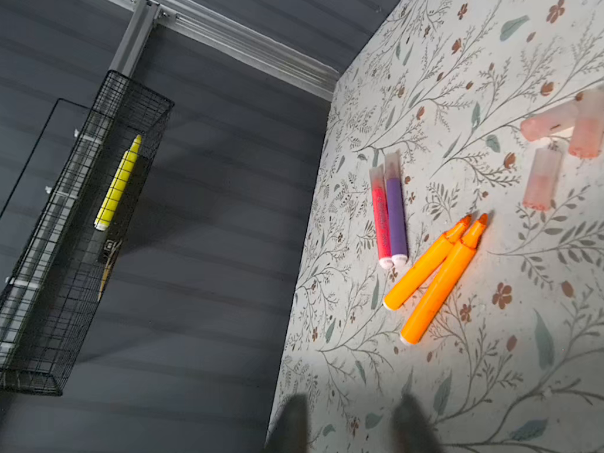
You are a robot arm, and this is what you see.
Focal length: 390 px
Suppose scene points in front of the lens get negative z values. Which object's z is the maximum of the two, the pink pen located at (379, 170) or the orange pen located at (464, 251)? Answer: the orange pen
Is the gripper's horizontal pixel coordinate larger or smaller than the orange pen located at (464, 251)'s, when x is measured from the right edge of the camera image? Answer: larger
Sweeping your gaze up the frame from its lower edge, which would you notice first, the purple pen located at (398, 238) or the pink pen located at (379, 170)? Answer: the purple pen
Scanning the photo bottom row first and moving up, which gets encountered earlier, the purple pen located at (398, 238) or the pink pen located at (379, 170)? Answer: the purple pen
